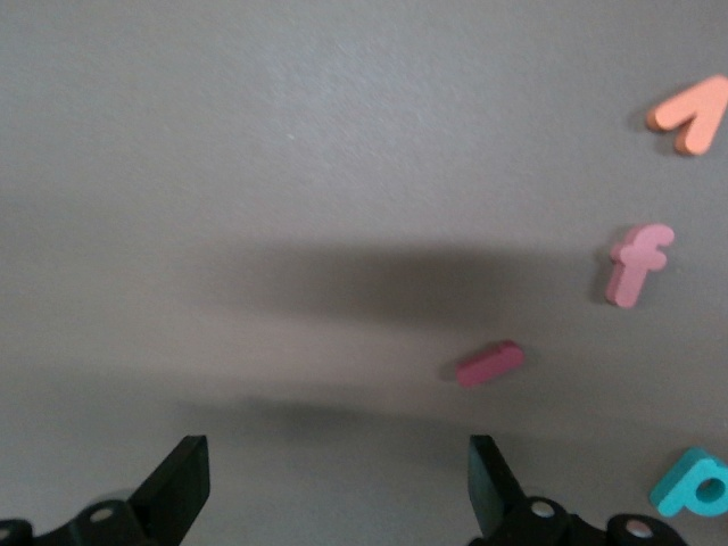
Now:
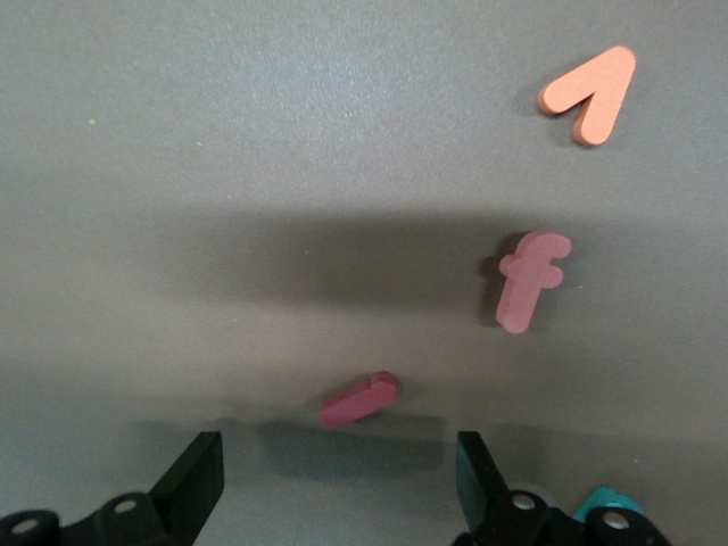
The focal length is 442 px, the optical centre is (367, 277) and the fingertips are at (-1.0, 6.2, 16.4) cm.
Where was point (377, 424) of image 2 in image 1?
[509, 382]
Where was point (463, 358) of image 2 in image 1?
[578, 329]
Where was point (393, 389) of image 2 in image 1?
[520, 354]
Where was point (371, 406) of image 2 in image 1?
[503, 367]
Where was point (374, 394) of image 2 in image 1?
[504, 358]
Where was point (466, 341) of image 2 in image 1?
[581, 315]
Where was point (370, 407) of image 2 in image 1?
[502, 368]
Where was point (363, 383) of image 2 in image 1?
[492, 350]
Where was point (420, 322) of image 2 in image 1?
[542, 298]
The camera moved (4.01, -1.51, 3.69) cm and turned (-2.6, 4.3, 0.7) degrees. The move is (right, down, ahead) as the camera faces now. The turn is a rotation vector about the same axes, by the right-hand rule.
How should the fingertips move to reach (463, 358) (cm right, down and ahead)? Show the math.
Same point in image 1: (578, 329)
Lens distortion: small
With the camera's turn undone = (578, 329) rotated by (2.6, -4.3, -0.7) degrees = (538, 305)
Shift in x = 538 - 463 = 75 px
Pixels from centre = 538 - 367 = 171 px
Depth = (focal length * move right - pixels from centre * move ahead) / shift = (442 * 4.01 - 171 * 3.69) / 75 = (1772.42 - 630.99) / 75 = 1141.43 / 75 = 15.2 cm
Right of the camera = (x - centre x) * depth / focal length = (463 - 367) * 15.2 / 442 = 3.3 cm
Down from the camera = (y - centre y) * depth / focal length = (358 - 277) * 15.2 / 442 = 2.8 cm
From the fingertips = (right, down, depth) - fingertips = (3.3, 2.8, 15.2) - (-1.0, 6.2, 16.4) = (4.3, -3.4, -1.2) cm
Between the fingers? no
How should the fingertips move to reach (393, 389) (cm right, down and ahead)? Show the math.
Same point in image 1: (520, 354)
Lens distortion: small
With the camera's turn undone = (520, 354) rotated by (2.6, -4.3, -0.7) degrees = (484, 330)
Shift in x = 484 - 393 = 91 px
Pixels from centre = 484 - 367 = 117 px
Depth = (focal length * move right - pixels from centre * move ahead) / shift = (442 * 4.01 - 117 * 3.69) / 91 = (1772.42 - 431.73) / 91 = 1340.69 / 91 = 14.7 cm
Right of the camera = (x - centre x) * depth / focal length = (393 - 367) * 14.7 / 442 = 0.9 cm
Down from the camera = (y - centre y) * depth / focal length = (389 - 277) * 14.7 / 442 = 3.7 cm
From the fingertips = (right, down, depth) - fingertips = (0.9, 3.7, 14.7) - (-1.0, 6.2, 16.4) = (1.9, -2.5, -1.7) cm
Between the fingers? no
